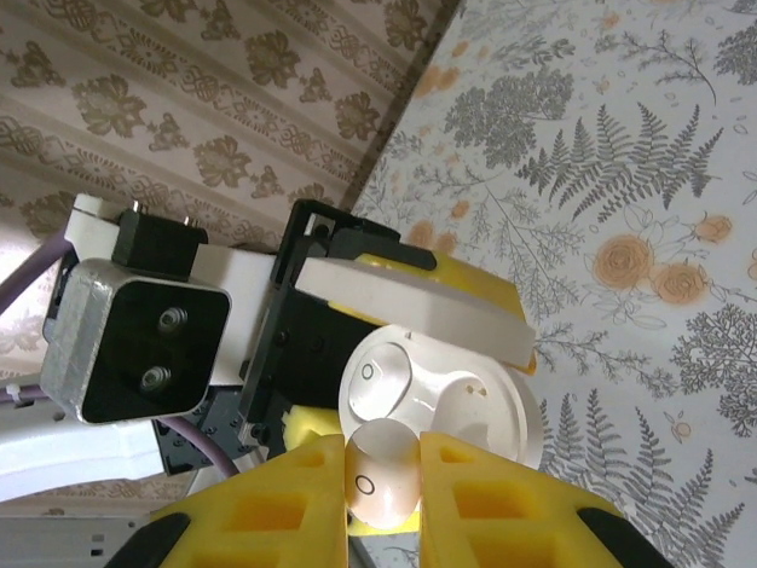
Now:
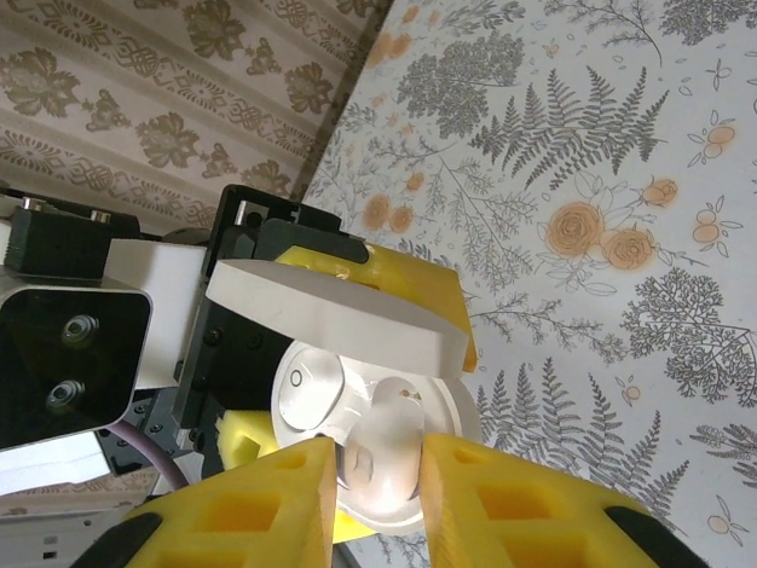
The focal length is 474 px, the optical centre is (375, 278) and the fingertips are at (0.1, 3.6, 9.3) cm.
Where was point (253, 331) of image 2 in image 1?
[315, 335]
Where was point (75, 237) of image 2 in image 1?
[172, 238]
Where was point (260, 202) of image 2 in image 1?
[328, 215]
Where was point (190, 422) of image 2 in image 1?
[256, 417]
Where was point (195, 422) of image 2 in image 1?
[260, 417]
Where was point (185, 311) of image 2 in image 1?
[254, 314]
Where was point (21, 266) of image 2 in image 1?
[127, 261]
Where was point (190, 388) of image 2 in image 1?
[257, 385]
